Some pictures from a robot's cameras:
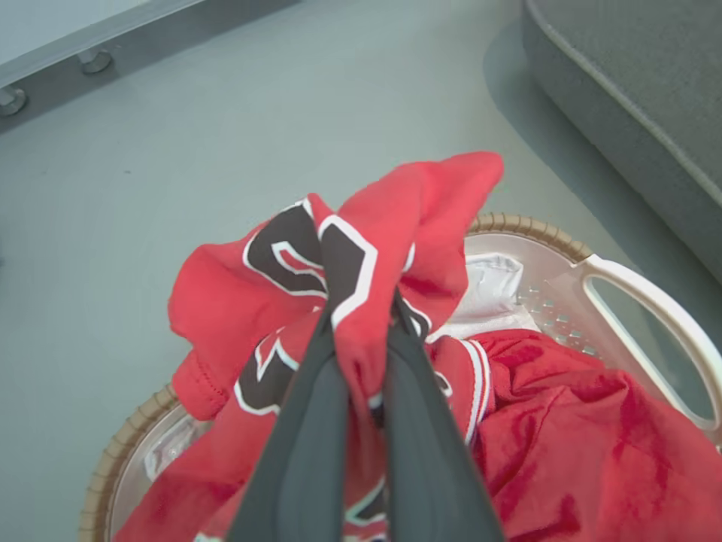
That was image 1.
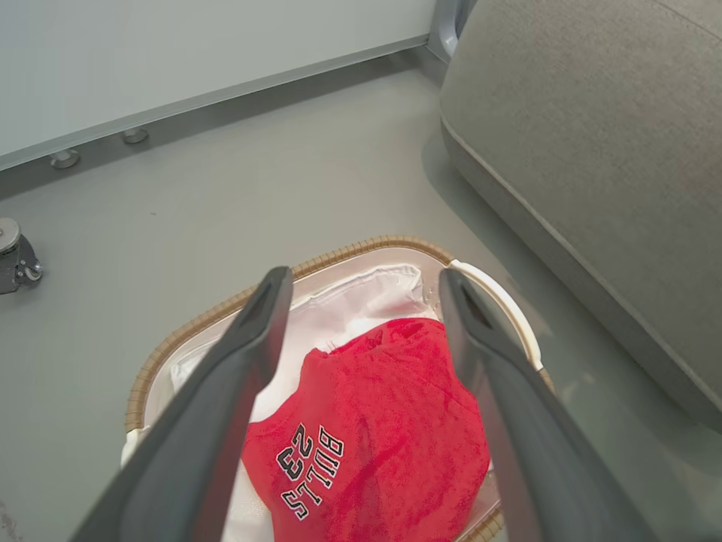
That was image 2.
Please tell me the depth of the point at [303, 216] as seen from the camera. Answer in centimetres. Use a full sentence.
The estimated depth of the point at [303, 216] from the camera is 53.9 centimeters.
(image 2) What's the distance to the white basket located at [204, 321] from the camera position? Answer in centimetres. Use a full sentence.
The distance between the camera and the white basket located at [204, 321] comes out to 29.4 centimeters.
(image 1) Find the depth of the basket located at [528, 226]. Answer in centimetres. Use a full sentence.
The estimated depth of the basket located at [528, 226] from the camera is 20.7 centimeters.
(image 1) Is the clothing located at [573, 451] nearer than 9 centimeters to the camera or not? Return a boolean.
false
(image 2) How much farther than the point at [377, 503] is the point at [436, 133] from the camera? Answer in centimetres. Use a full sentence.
From the viewpoint, the point at [436, 133] is farther than the point at [377, 503] by approximately 39.1 centimeters.
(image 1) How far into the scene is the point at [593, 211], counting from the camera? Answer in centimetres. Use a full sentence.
The point at [593, 211] appears at a camera distance of 38.7 centimeters.
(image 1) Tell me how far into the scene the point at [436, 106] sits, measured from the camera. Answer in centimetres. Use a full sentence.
In camera coordinates, the point at [436, 106] has a depth of 42.0 centimeters.
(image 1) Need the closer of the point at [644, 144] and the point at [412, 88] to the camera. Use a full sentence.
The point at [644, 144] and the point at [412, 88] differ in depth, and the closer of them is the point at [644, 144].
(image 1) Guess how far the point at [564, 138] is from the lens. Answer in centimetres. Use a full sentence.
The camera sees the point at [564, 138] at a depth of 41.2 centimeters.
